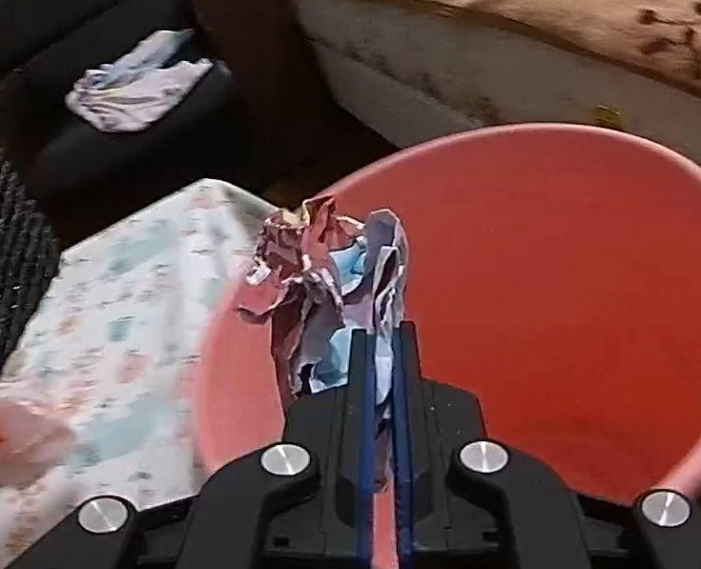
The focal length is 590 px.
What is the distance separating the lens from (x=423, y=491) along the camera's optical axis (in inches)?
3.14

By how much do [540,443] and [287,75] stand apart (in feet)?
3.707

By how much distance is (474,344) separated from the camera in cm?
34.9

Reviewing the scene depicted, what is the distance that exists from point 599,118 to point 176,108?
38.13 inches

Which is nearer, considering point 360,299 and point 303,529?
point 303,529

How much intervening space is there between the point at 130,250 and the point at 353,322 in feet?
1.075

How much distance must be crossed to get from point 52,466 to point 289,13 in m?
1.190

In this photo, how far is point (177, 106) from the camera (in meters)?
1.209

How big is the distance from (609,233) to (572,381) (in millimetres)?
118

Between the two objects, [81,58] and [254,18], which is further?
[81,58]

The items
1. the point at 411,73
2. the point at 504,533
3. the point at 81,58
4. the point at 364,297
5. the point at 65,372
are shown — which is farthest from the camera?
the point at 81,58

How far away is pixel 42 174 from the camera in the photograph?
1.203 metres

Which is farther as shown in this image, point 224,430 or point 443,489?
point 224,430

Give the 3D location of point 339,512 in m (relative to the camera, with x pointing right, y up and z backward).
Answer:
(-0.002, -0.032, -0.078)

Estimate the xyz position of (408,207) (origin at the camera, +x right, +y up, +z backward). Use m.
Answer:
(0.030, 0.040, -0.304)

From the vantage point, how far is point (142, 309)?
1.171ft

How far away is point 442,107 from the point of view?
0.835 meters

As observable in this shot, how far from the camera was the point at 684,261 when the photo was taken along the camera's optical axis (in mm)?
227

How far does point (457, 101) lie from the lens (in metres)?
0.768

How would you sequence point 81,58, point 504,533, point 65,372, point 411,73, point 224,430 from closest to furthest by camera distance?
point 504,533, point 224,430, point 65,372, point 411,73, point 81,58

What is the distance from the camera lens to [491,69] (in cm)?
63.1

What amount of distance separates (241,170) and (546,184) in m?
1.162

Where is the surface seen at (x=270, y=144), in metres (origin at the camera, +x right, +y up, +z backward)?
(-0.192, 0.330, -1.363)
